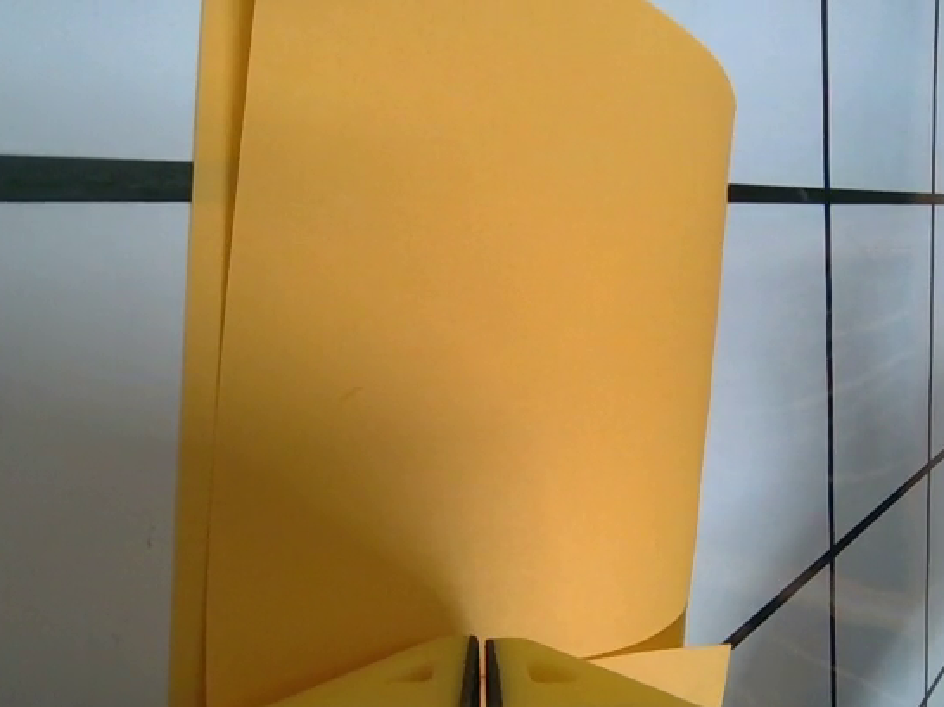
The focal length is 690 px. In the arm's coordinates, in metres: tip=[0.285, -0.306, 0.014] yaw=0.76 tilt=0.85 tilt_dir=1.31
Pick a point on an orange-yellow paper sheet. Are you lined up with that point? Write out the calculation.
Orange-yellow paper sheet: at (481, 206)
Spot straight below the gripper: (453, 655)
Offset right in the image: about 0.004 m
Offset up in the image: about 0.064 m
Image right, in the arm's axes = (cos(yaw), sin(yaw)) = (cos(0.76), sin(0.76)) = (0.725, 0.689)
Image up, in the arm's axes = (-sin(yaw), cos(yaw)) = (-0.689, 0.725)
Move = offset right * image right + offset up * image up = 0.004 * (0.725, 0.689) + 0.064 * (-0.689, 0.725) = (-0.041, 0.049) m
Target = tip + move = (0.285, -0.306) + (-0.041, 0.049) = (0.244, -0.257) m
Distance to move = sqrt((-0.041)^2 + 0.049^2) = 0.064 m
Lined up (within 0.02 m)? 0.064 >= 0.02, so no
